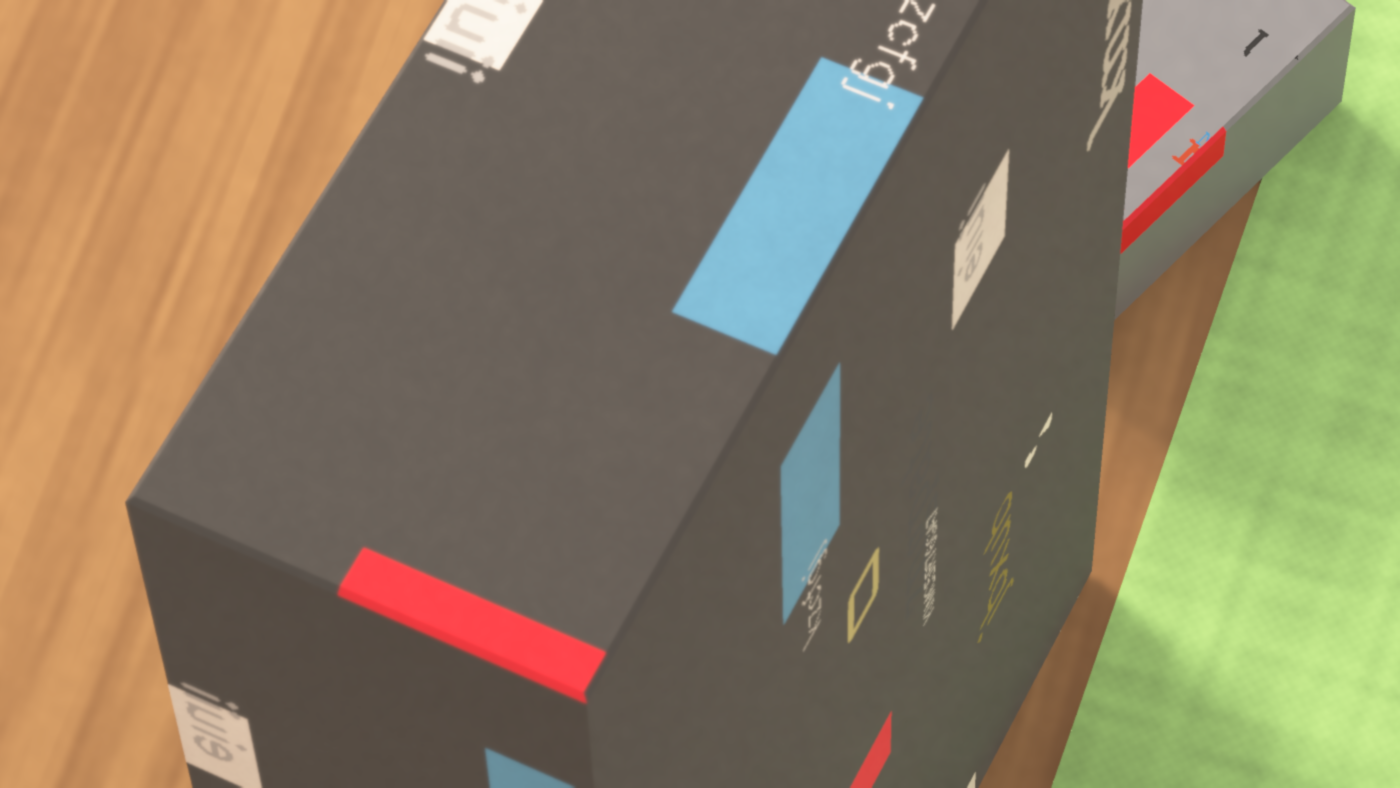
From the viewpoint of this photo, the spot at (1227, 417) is 86.7cm away.
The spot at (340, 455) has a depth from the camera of 59.5cm.
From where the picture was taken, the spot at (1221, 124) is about 86.2cm away.
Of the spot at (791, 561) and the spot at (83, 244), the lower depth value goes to the spot at (791, 561).
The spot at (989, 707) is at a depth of 81.3cm.
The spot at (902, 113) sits 61.8cm from the camera.
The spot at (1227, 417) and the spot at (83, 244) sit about 19.9cm from each other.
